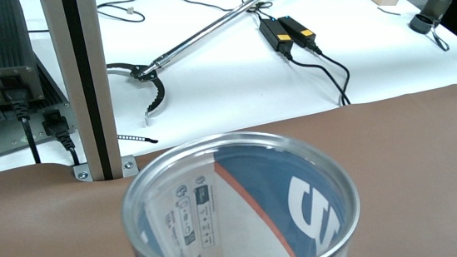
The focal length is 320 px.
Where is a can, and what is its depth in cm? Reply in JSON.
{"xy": [239, 219], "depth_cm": 15.8}
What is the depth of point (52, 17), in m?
0.26
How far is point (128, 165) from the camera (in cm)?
45.3
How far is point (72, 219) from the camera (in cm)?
38.6
